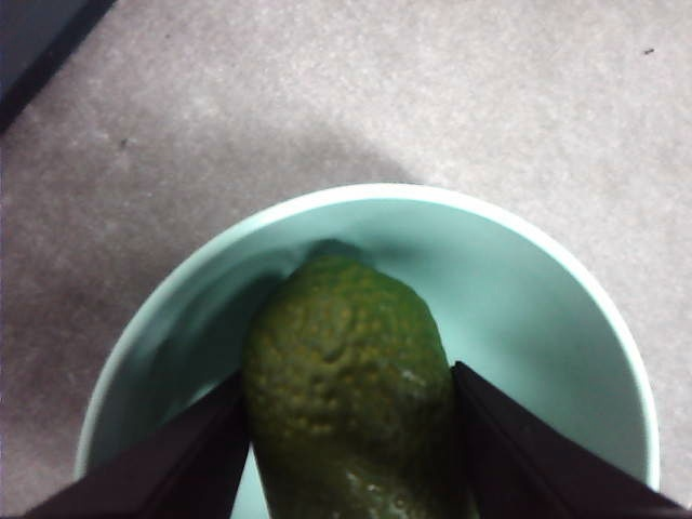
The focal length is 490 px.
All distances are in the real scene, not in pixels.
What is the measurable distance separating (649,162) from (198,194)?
15.6 centimetres

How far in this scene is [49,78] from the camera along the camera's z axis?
14.3 cm

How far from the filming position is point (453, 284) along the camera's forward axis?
5.51 inches

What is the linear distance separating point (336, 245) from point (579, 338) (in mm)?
63

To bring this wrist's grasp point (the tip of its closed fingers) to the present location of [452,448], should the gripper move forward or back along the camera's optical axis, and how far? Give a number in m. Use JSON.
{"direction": "back", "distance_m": 0.023}

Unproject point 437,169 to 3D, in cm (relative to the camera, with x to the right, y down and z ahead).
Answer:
(2.8, -3.0, 16.4)

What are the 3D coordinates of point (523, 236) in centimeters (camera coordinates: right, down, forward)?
(3.7, -0.5, 10.8)

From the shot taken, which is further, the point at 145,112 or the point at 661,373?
the point at 661,373

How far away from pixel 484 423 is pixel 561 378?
0.04 m

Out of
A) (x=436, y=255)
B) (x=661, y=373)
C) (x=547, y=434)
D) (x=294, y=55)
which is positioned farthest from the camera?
(x=661, y=373)

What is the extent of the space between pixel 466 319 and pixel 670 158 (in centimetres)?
10.3

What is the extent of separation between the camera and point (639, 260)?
17.6 centimetres

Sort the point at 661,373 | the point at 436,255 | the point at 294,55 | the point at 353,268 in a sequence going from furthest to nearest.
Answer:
the point at 661,373
the point at 294,55
the point at 436,255
the point at 353,268

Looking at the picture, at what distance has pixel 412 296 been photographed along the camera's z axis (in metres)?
0.11

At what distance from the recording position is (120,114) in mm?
147

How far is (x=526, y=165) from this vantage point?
16.9 cm

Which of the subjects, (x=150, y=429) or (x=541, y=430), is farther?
(x=150, y=429)

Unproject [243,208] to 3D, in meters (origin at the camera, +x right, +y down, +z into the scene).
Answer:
(-0.034, -0.016, 0.153)

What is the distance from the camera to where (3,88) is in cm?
13.6

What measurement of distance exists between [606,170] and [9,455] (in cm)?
21.0

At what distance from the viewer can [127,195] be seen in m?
0.15

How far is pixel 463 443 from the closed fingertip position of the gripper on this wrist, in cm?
2.9

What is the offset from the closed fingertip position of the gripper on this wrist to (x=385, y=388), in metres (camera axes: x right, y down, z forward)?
(0.005, -0.005, -0.031)

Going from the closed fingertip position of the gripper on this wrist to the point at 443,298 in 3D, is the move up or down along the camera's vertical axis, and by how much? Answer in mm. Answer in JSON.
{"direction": "up", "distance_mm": 18}

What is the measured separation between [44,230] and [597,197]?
17.8 cm

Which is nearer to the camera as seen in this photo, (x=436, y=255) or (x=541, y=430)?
(x=541, y=430)

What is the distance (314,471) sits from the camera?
0.296 ft
